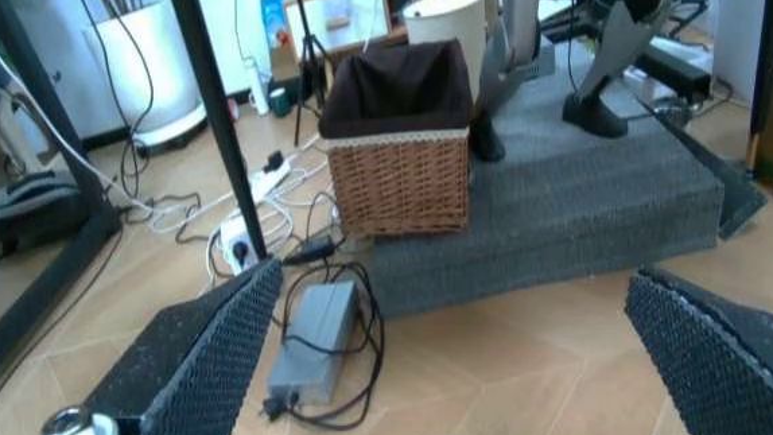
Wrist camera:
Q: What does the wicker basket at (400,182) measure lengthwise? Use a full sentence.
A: Measured along its longest side, the wicker basket at (400,182) is about 28.7 cm.
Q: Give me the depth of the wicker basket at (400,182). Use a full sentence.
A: The distance from the camera to the wicker basket at (400,182) comes out to 95.5 cm.
